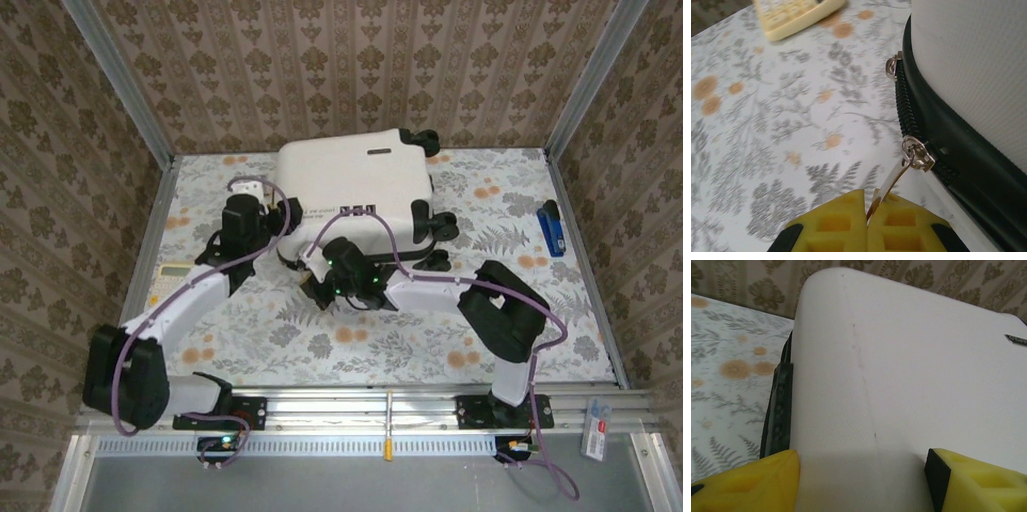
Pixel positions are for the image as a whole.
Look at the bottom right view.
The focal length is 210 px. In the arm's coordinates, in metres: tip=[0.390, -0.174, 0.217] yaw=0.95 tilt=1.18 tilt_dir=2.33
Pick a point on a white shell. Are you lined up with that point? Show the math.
White shell: at (901, 381)
Spot straight below the gripper: (860, 464)
Error right in the picture ~ 0.026 m
Error up in the picture ~ 0.057 m
Picture right, in the arm's axes = (cos(yaw), sin(yaw)) = (cos(0.95), sin(0.95)) = (0.582, 0.813)
Picture up, in the arm's axes = (-sin(yaw), cos(yaw)) = (-0.813, 0.582)
Move = error right * picture right + error up * picture up = 0.026 * (0.582, 0.813) + 0.057 * (-0.813, 0.582) = (-0.031, 0.054) m
Target = tip + move = (0.390, -0.174) + (-0.031, 0.054) = (0.359, -0.120) m
Distance to move = sqrt((-0.031)**2 + 0.054**2) = 0.062 m
Lined up (within 0.02 m)? 0.062 >= 0.02, so no
